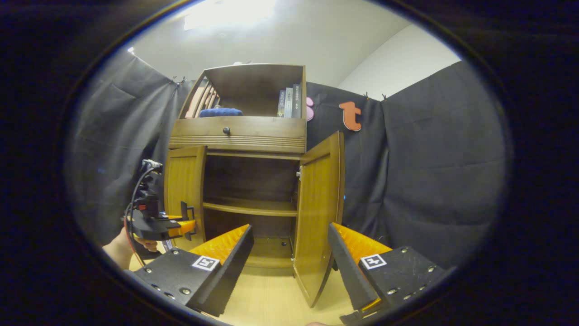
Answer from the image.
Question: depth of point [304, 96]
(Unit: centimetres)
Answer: 56.5 centimeters

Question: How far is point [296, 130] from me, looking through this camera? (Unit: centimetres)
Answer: 50.0 centimeters

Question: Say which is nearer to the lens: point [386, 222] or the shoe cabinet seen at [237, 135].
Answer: the shoe cabinet seen at [237, 135]

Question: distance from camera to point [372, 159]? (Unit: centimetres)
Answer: 93.1 centimeters

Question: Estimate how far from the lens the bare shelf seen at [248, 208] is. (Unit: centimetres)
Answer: 52.4 centimeters

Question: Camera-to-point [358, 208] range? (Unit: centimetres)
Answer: 88.4 centimeters

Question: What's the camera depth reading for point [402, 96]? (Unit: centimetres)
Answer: 77.5 centimeters

